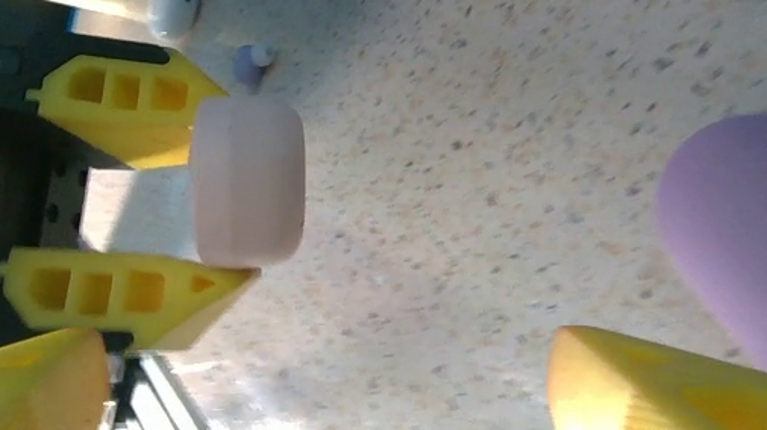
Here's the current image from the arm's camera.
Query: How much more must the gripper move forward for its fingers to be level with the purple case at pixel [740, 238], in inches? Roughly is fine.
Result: 1 inch
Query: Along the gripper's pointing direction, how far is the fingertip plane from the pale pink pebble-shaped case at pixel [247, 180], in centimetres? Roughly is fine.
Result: 5 centimetres
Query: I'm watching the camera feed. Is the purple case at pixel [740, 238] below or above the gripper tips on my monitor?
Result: above
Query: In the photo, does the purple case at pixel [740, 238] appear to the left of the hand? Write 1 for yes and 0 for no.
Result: 0
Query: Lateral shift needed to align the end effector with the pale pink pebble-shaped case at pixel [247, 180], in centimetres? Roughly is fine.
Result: left by 2 centimetres
